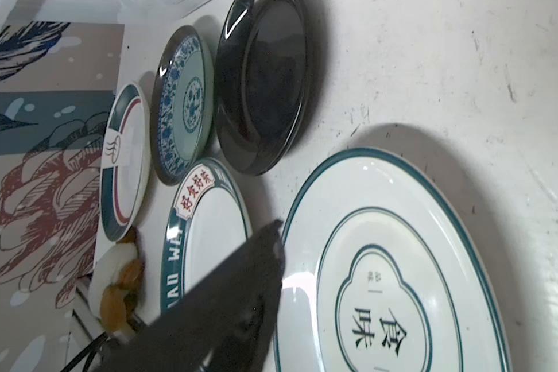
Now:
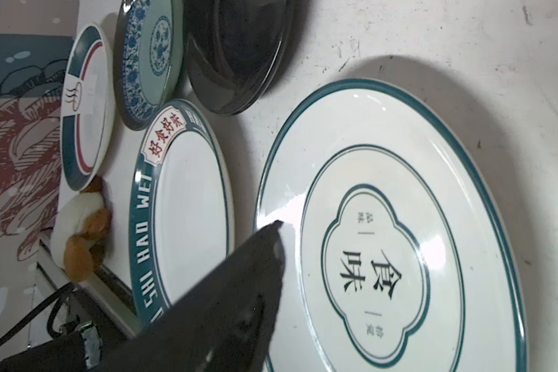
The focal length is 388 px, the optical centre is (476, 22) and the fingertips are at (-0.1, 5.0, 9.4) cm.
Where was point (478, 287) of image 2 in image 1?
[473, 346]
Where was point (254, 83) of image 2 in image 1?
[276, 146]
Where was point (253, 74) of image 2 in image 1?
[275, 137]
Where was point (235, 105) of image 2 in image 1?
[259, 166]
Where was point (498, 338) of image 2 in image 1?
out of view
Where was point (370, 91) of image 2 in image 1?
[376, 159]
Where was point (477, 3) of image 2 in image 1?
[469, 79]
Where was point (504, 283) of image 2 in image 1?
[493, 342]
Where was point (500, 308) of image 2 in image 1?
[491, 366]
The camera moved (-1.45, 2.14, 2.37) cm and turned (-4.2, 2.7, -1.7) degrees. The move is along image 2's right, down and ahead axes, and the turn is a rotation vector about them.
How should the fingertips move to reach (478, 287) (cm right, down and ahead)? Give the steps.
Match in image 1: (473, 346)
Lens distortion: small
With the camera's turn undone = (473, 346) rotated by (4.2, -2.7, 1.7) degrees = (447, 301)
Parallax in x = 447 - 478 = -31 px
Pixels from centre = 447 - 476 = -29 px
Depth = (focal length * move right - pixels from centre * move ahead) / parallax = (388 * (-1.45) - (-29) * 2.37) / (-31) = (-562.6 - (-68.73)) / (-31) = -493.87 / (-31) = 15.9 cm
Right of the camera: about 0.0 cm
Down from the camera: about 10.2 cm
From the fingertips = (right, down, depth) - fingertips = (0.0, 10.2, 15.9) - (-0.1, 5.0, 9.4) = (0.1, 5.2, 6.5) cm
Between the fingers? no
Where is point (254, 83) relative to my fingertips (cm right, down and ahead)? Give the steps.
Match in image 1: (276, 146)
Lens distortion: small, but non-square pixels can throw off triangulation
Depth by eye: about 25.3 cm
Right of the camera: about -14.6 cm
Down from the camera: about 3.7 cm
From the fingertips = (right, down, depth) - fingertips = (-14.6, 3.7, 25.3) - (-0.1, 5.0, 9.4) = (-14.5, -1.3, 15.9) cm
Between the fingers? no
